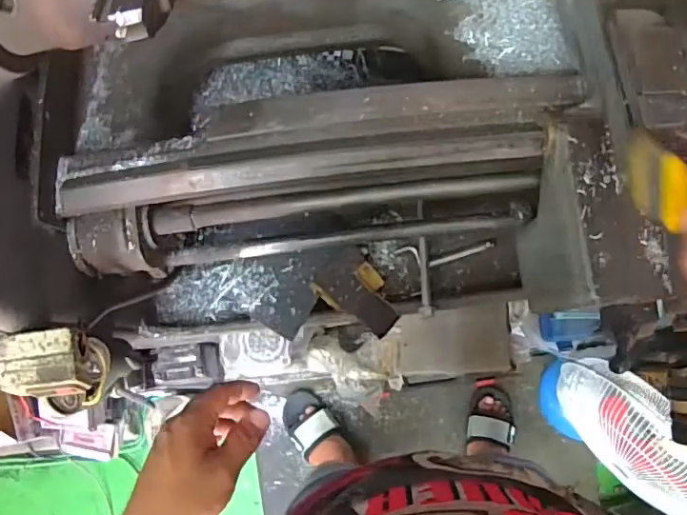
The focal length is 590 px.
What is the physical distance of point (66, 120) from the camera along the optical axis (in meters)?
0.570

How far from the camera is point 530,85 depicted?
0.523m

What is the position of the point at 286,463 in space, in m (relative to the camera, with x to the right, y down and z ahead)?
(-0.147, 0.490, 1.346)

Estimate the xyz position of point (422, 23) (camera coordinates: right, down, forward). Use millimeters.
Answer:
(91, -291, 684)

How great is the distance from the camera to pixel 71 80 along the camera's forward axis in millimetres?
570

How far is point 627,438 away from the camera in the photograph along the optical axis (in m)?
0.866

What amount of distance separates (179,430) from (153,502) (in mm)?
61

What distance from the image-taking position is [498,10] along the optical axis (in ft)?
1.955

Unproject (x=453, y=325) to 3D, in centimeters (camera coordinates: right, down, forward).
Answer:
(19.6, 12.3, 103.4)

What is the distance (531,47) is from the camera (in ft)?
1.907

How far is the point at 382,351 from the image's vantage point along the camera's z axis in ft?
3.797

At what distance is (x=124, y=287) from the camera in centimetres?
68.6

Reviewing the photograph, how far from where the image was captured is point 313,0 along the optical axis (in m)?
0.659
